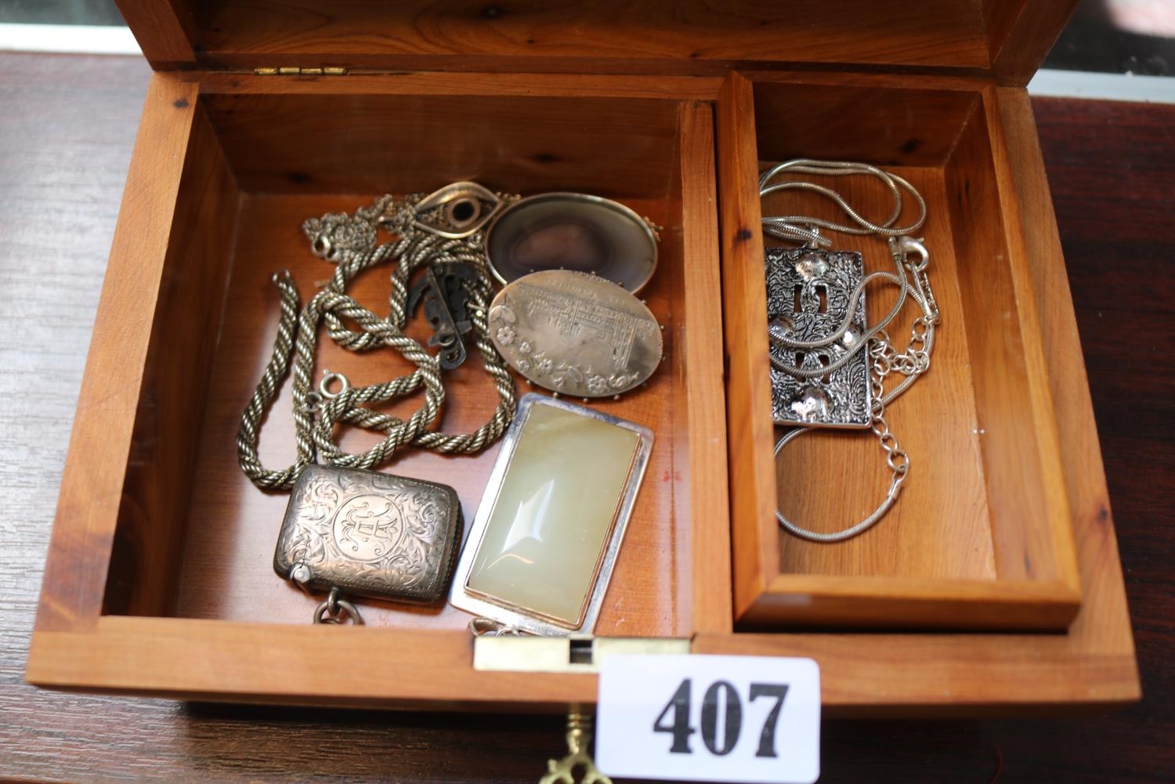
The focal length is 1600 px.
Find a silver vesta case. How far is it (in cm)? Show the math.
Location: (370, 534)
Edge pixels: (283, 527), (457, 543)
Size in the image = sqrt((457 - 283)^2 + (543 - 527)^2) = 175 px
True size: about 4.5 cm
Distance = focal length * true size / size in the image = 1600 * 4.5 / 175 = 41.1 cm
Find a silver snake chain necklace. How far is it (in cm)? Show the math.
Location: (836, 321)
Edge pixels: (836, 162), (851, 536)
Size in the image = sqrt((851 - 836)^2 + (536 - 162)^2) = 374 px
True size: about 10.1 cm
Distance = focal length * true size / size in the image = 1600 * 10.1 / 374 = 43.2 cm
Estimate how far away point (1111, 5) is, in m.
0.544
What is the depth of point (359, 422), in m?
0.434
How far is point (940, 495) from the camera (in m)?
0.416
